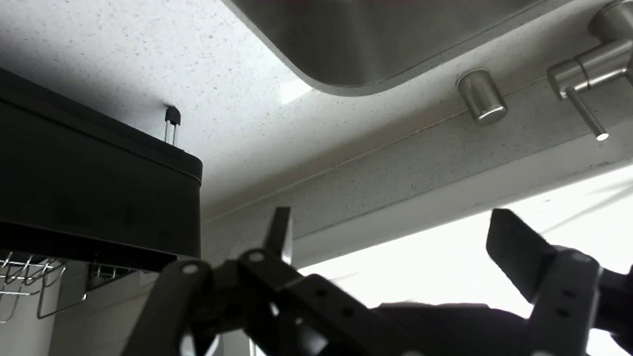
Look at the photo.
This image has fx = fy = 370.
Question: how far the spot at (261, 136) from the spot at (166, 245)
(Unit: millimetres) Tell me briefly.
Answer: Somewhere around 232mm.

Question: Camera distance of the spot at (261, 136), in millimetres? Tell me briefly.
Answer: About 552mm from the camera.

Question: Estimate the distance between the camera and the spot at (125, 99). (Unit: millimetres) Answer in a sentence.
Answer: That's 440mm.

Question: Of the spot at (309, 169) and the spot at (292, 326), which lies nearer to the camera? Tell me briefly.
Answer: the spot at (292, 326)

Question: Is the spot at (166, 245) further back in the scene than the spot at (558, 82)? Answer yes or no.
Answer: No.

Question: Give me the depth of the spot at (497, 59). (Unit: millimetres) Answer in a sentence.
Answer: The camera is 471mm from the spot at (497, 59).

